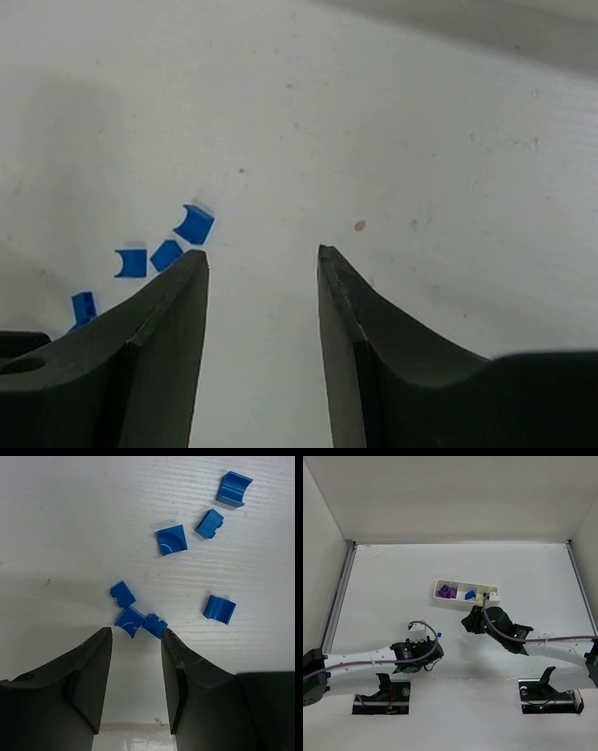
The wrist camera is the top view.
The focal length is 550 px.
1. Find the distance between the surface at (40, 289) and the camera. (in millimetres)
~348 millimetres.
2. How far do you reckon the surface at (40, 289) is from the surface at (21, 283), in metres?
~0.021 metres.
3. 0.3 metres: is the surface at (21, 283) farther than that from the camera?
Yep.
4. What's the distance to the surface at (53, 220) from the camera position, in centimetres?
~34.6 centimetres.
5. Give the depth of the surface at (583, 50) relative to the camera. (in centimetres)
~20.6 centimetres.
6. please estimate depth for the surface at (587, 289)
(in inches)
~8.0 inches.
